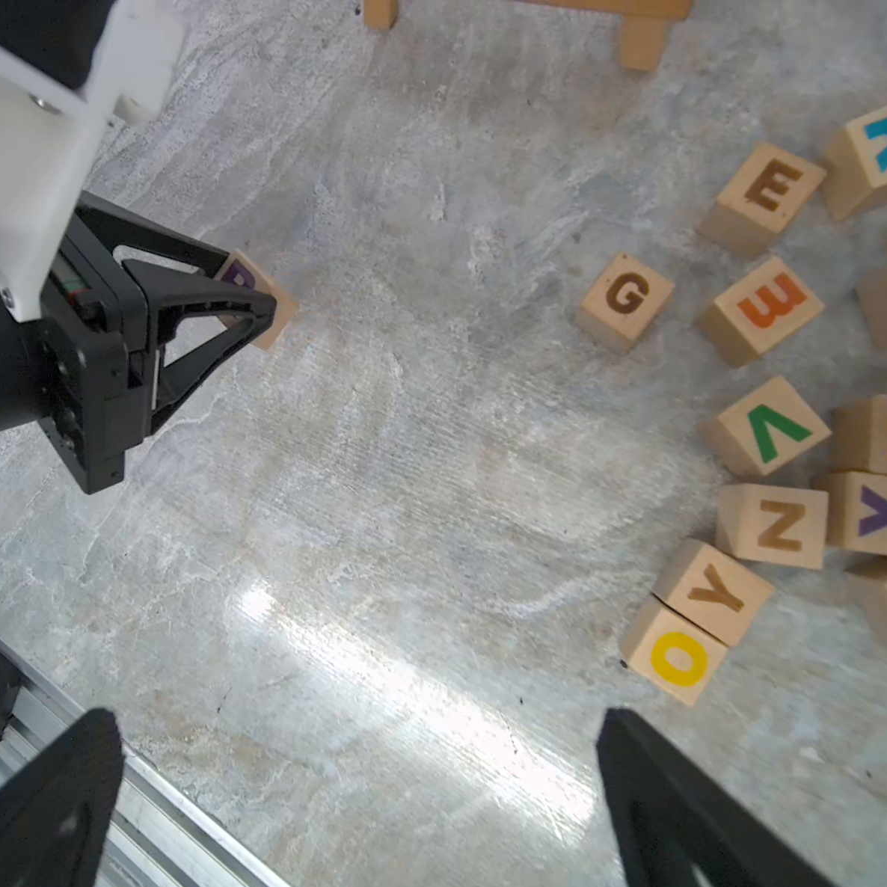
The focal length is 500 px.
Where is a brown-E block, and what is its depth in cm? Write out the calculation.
Position in the image: (756, 207)
Endpoints: (733, 178), (790, 223)
Size in pixels = √((790 − 733)² + (223 − 178)²) = 73 px
Real size ≈ 3.0 cm
Depth = focal length × real size / size in pixels = 500 × 3.0 / 73 = 20.5 cm
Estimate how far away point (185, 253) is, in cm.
21.2
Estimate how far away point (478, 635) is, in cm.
27.1
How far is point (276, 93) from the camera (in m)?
0.338
